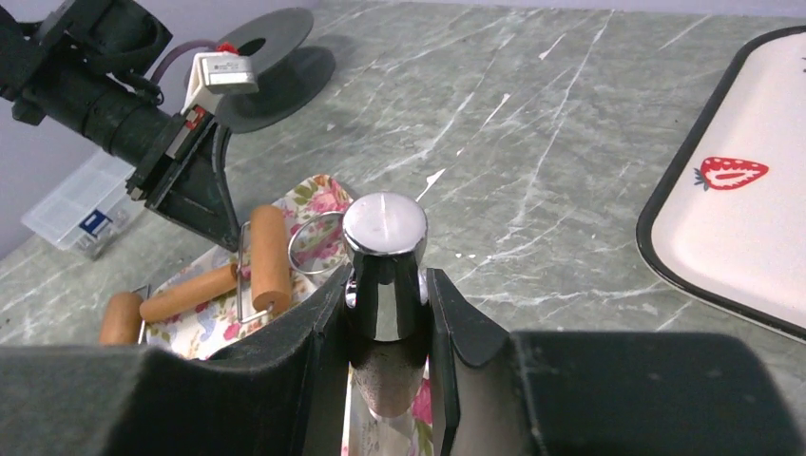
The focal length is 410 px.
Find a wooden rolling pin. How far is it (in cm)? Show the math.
Pixel: (205, 287)
Endpoints: (141, 315), (234, 275)
Apparent size = sqrt((234 - 141)^2 + (315 - 275)^2) = 101 px
Physical size: about 8.9 cm
Distance from the camera = focal length * physical size / apparent size = 410 * 8.9 / 101 = 36.1 cm
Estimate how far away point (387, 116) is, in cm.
46.7
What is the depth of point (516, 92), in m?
0.417
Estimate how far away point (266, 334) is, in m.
0.087
